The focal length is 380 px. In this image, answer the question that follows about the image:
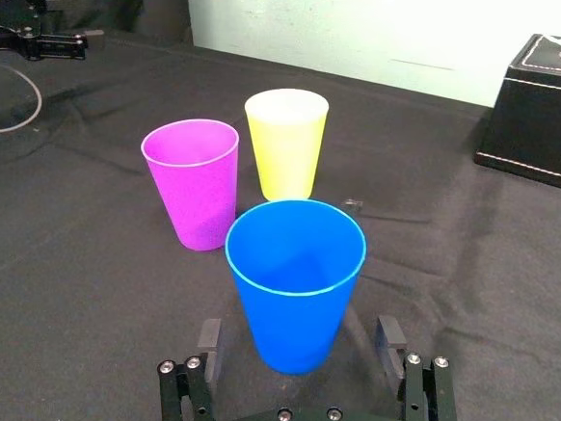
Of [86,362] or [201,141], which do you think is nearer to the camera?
[86,362]

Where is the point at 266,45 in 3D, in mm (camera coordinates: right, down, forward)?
(-35, -408, 932)

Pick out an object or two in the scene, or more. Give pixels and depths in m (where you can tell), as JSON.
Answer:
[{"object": "purple cup", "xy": [193, 188], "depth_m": 0.236}, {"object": "blue cup", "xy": [296, 290]}]

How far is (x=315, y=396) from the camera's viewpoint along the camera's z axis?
0.20 metres

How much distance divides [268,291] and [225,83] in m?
0.46

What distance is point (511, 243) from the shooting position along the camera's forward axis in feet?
0.94

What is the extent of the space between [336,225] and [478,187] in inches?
8.44

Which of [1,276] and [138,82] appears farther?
[138,82]

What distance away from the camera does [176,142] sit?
0.906ft

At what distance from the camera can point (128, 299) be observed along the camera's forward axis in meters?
0.25

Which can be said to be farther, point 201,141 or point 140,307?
point 201,141

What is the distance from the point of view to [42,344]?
224mm

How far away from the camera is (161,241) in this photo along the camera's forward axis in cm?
29.3

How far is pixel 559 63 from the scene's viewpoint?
317 mm

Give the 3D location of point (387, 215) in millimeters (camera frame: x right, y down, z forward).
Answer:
(89, 4, 314)

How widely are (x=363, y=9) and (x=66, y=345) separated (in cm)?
77.3

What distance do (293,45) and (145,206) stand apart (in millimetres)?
696

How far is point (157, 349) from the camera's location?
0.22 m
